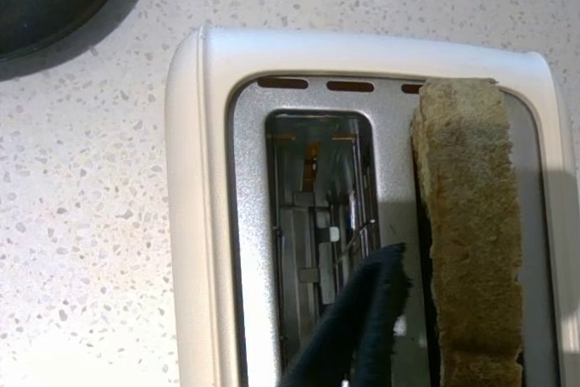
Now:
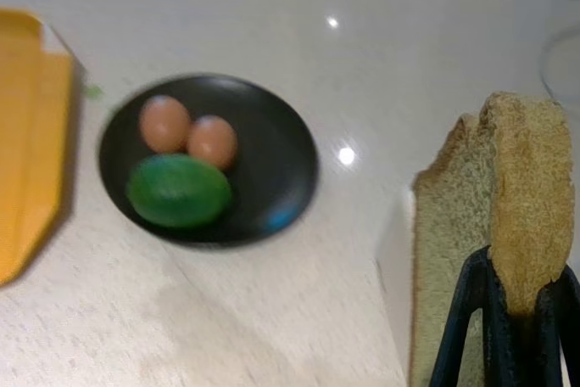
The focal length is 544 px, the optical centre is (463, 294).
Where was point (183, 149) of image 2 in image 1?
out of view
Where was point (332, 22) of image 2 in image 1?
out of view
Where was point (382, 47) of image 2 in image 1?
out of view
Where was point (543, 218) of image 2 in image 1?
moved
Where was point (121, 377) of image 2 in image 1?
out of view
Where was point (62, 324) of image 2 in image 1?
out of view
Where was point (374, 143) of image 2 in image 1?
out of view
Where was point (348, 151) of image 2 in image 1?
out of view
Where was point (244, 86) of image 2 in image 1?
out of view
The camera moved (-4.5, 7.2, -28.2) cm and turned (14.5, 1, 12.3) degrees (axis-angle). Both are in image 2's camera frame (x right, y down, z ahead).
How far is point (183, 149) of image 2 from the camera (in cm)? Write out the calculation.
Match in image 1: out of view, so can't triangulate
Depth ≈ 53.7 cm
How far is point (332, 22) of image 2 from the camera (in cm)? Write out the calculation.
Match in image 1: out of view, so can't triangulate
Depth ≈ 68.6 cm
